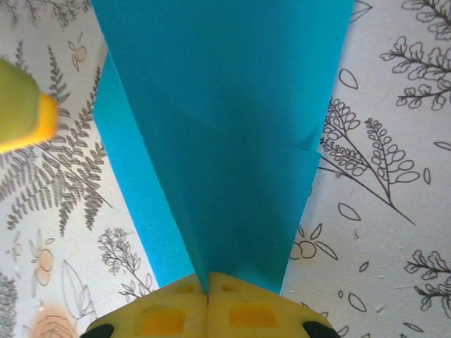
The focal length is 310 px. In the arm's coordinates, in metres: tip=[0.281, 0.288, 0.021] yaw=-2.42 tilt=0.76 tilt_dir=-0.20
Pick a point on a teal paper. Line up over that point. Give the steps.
Teal paper: at (226, 67)
Going straight down, the gripper lands at: (219, 283)
Gap right in the picture ≈ 0.008 m
Gap up in the picture ≈ 0.069 m
Picture right, in the arm's axes = (cos(yaw), sin(yaw)) = (cos(-2.42), sin(-2.42)) = (-0.751, -0.661)
Picture up, in the arm's axes = (-sin(yaw), cos(yaw)) = (0.661, -0.751)
Move = gap right × picture right + gap up × picture up = 0.008 × (-0.751, -0.661) + 0.069 × (0.661, -0.751) = (0.040, -0.057) m
New position = tip + move = (0.281, 0.288) + (0.040, -0.057) = (0.321, 0.231) m
Length of the move = √(0.040² + (-0.057)²) = 0.070 m
Lined up to begin with (within 0.02 m)? 0.070 ≥ 0.02, so no
